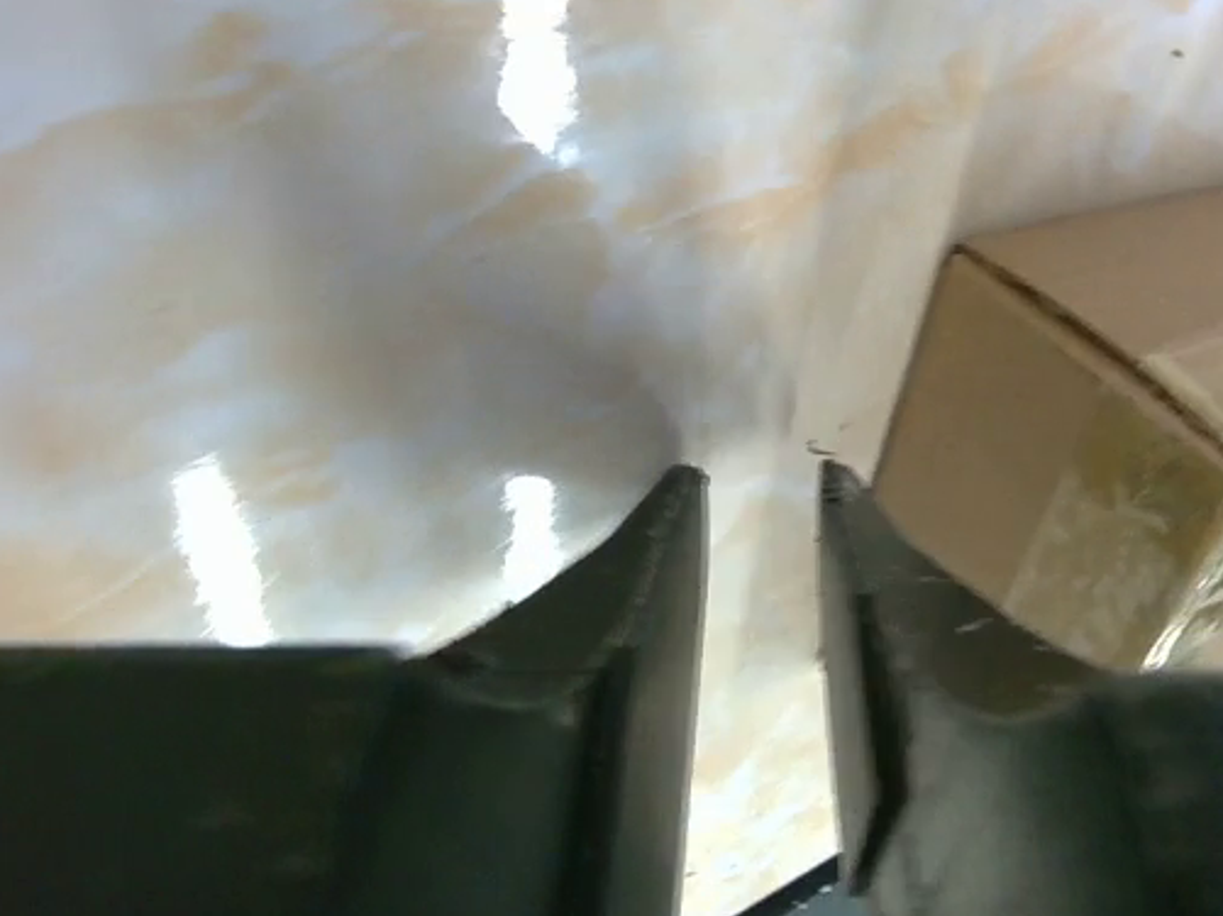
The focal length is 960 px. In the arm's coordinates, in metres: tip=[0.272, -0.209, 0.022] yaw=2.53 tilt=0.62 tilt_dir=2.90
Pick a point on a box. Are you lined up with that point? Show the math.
Box: pixel (1187, 411)
Spot straight below the gripper: (727, 454)
Error right in the image: about 0.043 m
Error up in the image: about 0.024 m
Image right, in the arm's axes = (cos(yaw), sin(yaw)) = (cos(2.53), sin(2.53)) = (-0.819, 0.574)
Image up, in the arm's axes = (-sin(yaw), cos(yaw)) = (-0.574, -0.819)
Move = error right * image right + error up * image up = 0.043 * (-0.819, 0.574) + 0.024 * (-0.574, -0.819) = (-0.049, 0.005) m
Target = tip + move = (0.272, -0.209) + (-0.049, 0.005) = (0.223, -0.204) m
Distance to move = sqrt((-0.049)^2 + 0.005^2) = 0.049 m
Lined up (within 0.02 m)? 0.049 >= 0.02, so no
